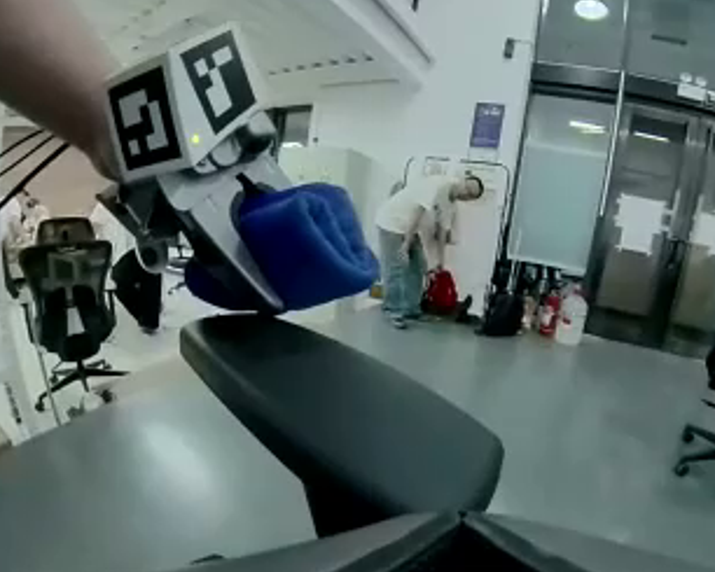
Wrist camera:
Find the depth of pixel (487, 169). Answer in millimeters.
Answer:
Around 3071 mm
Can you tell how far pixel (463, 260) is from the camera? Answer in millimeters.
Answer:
Around 3247 mm
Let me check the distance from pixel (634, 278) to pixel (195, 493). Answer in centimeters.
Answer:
Around 369.1 cm
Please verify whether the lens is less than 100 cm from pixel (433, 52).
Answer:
No
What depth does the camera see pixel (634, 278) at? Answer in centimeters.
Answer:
Around 272.2 cm
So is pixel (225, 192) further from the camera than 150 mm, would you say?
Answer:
Yes
